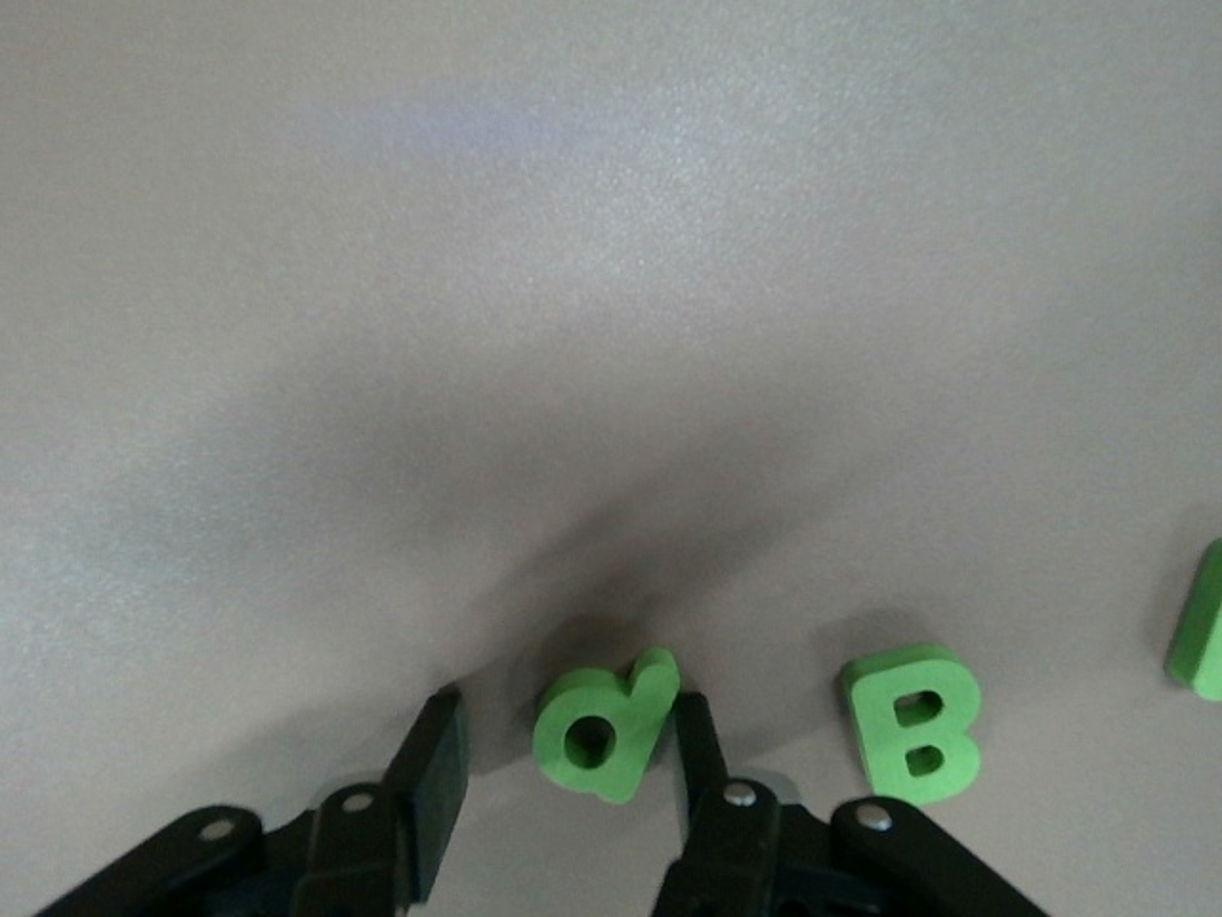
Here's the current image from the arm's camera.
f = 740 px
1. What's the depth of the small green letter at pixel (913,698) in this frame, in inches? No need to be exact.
About 6 in.
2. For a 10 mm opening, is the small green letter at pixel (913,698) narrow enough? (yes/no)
no
